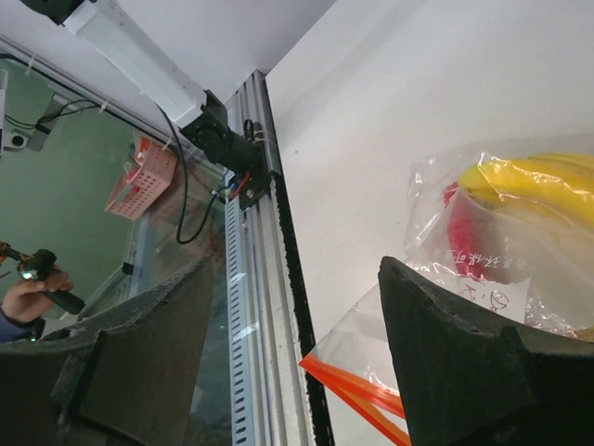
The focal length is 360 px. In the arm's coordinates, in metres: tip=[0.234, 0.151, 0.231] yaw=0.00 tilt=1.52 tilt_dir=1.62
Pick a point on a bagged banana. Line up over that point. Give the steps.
Bagged banana: at (502, 211)
Going straight down, the gripper lands at: (495, 359)
Offset right in the picture ≈ 0.055 m
Offset up in the picture ≈ 0.074 m
Picture right, in the arm's axes = (cos(yaw), sin(yaw)) = (cos(0.00), sin(0.00)) = (1.000, 0.000)
Picture up, in the arm's axes = (-sin(yaw), cos(yaw)) = (0.000, 1.000)
Move = offset right × picture right + offset up × picture up = 0.055 × (1.000, 0.000) + 0.074 × (0.000, 1.000) = (0.055, 0.074) m
Goal = tip + move = (0.234, 0.151) + (0.055, 0.074) = (0.289, 0.225) m
Distance to move = √(0.055² + 0.074²) = 0.092 m
Lined up already (within 0.02 m)? 0.092 ≥ 0.02, so no
